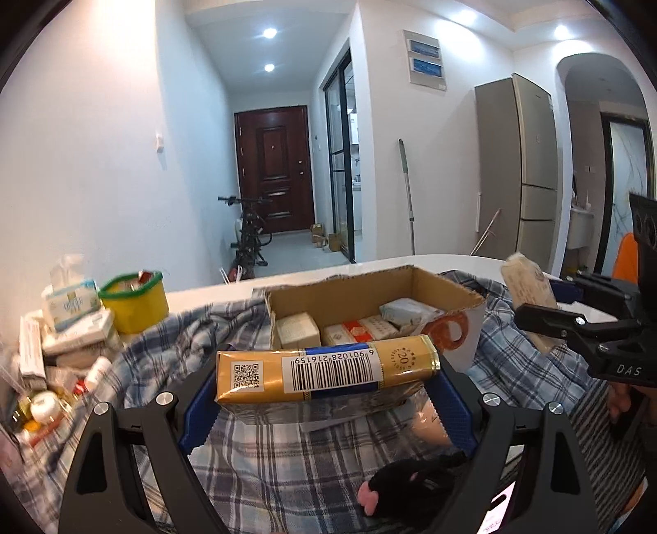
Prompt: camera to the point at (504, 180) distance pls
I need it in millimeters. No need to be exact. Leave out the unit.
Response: 1398

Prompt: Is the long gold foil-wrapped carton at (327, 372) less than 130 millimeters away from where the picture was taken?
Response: yes

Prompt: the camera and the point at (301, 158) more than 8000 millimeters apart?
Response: no

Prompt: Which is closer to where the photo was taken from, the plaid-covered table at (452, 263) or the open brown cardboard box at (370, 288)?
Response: open brown cardboard box

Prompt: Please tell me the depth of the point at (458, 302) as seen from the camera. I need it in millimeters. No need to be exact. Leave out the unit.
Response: 268

